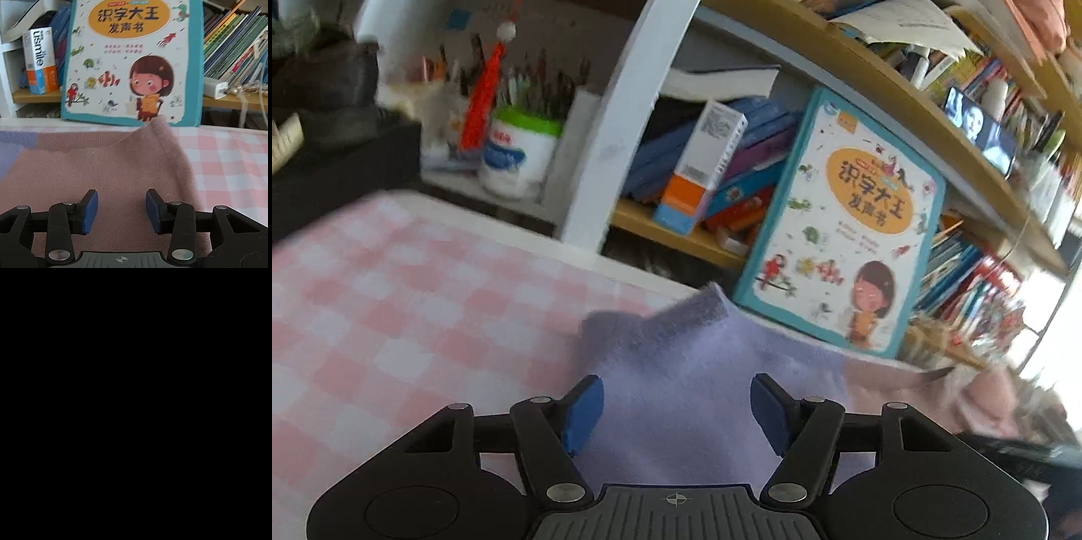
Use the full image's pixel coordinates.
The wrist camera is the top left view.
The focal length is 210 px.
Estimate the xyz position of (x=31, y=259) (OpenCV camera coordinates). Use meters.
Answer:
(-0.030, 0.037, 0.048)

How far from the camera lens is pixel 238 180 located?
0.694ft

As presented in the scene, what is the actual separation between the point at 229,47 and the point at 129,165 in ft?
1.06

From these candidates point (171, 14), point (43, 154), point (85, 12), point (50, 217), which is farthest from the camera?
point (85, 12)

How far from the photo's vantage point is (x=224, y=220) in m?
0.07

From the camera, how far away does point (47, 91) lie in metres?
0.43

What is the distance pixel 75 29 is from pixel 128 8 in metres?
0.11

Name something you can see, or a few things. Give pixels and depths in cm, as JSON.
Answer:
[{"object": "table", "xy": [253, 170], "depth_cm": 22.4}, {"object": "sweater", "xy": [77, 170], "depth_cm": 17.9}]

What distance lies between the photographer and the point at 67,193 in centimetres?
15.5

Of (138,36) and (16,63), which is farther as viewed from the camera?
(16,63)

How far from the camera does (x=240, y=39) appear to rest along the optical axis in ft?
1.13

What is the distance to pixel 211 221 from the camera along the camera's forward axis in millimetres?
82

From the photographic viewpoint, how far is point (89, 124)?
361mm

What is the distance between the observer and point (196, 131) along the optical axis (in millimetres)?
304

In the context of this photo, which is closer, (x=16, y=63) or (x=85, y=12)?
(x=85, y=12)

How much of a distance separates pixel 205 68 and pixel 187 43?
0.10 m

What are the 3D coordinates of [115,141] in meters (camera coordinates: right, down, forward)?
(-0.017, 0.007, 0.199)

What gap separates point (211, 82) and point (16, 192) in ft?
1.07
